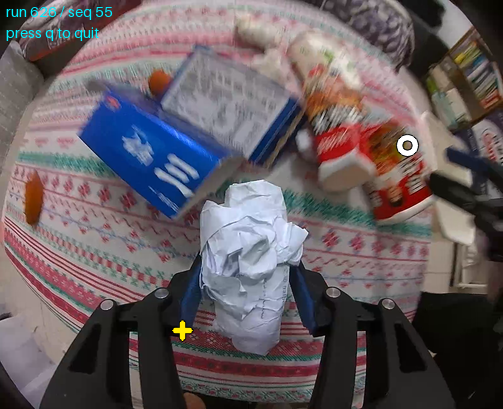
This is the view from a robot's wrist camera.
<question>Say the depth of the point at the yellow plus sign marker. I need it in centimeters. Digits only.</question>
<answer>6.2</answer>
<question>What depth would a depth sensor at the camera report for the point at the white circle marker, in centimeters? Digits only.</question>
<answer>10.7</answer>
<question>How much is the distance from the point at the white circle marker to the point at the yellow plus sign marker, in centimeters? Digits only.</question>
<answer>18.5</answer>
